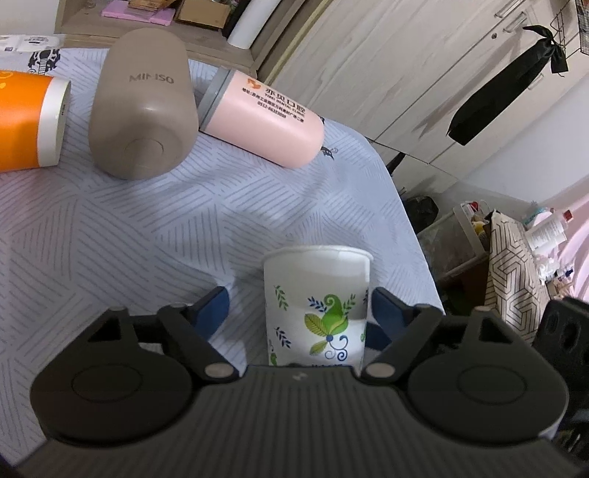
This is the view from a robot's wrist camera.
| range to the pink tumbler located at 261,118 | 21.1cm |
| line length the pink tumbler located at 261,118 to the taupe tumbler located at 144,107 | 10.5cm |
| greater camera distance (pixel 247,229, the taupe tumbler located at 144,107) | pixel 247,229 |
